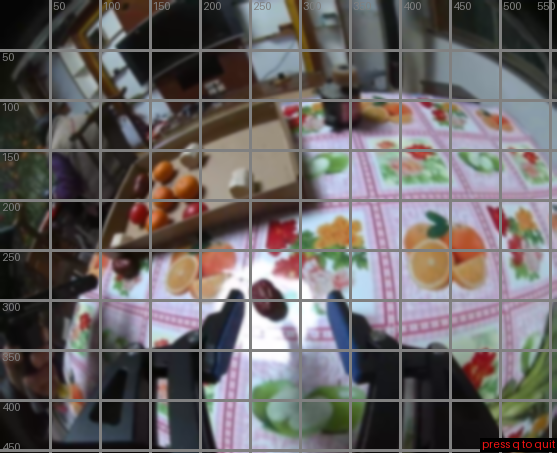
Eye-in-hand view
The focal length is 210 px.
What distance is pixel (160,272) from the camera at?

8.7 in

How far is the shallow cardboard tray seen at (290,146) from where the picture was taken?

8.2 in

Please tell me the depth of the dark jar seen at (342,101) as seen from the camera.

9.0 in

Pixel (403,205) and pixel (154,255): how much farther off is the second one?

2.2 in

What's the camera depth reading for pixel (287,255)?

7.5 in

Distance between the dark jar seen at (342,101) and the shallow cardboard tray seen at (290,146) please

4.2 in

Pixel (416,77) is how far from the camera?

43.7 in

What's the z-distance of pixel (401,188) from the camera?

7.6 in

